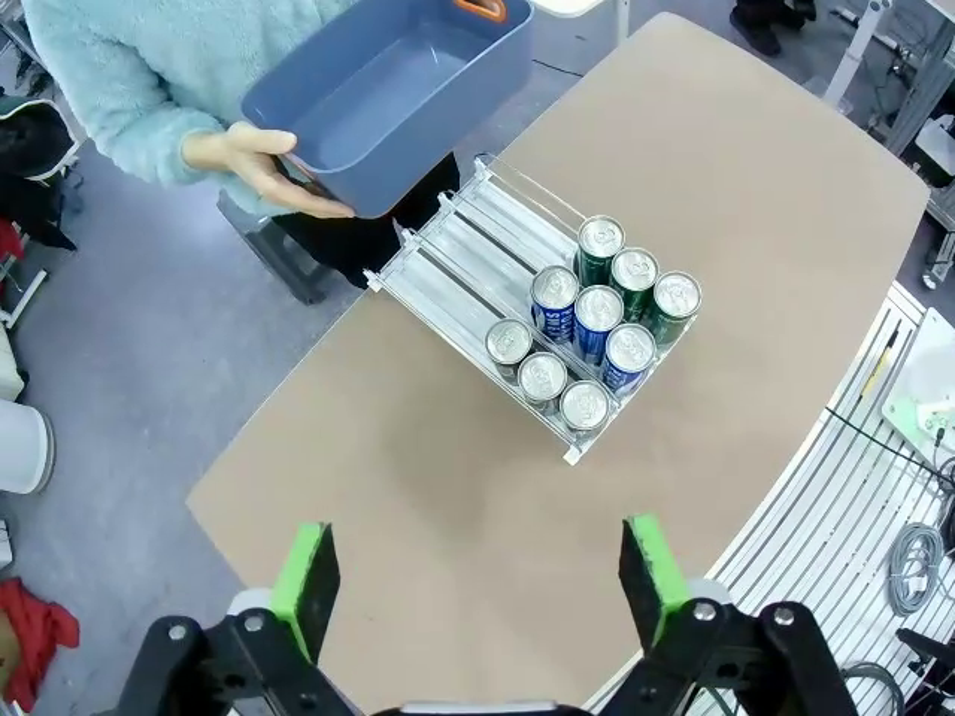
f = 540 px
The cans have a width of 4 cm.
The segment joining the empty dark blue tub near (393, 91) and the cans near (591, 337) has a length of 36 cm.
In this image, the depth of the cans is roughly 57 cm.
